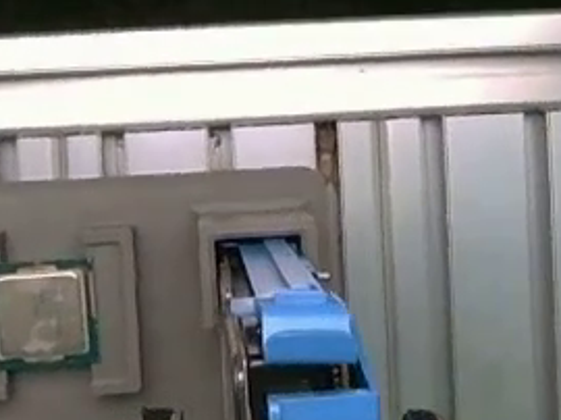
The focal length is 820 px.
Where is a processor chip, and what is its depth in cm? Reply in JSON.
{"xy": [36, 300], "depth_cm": 28.5}
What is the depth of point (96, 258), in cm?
28.9
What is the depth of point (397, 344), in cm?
31.0
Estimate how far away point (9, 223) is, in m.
0.295
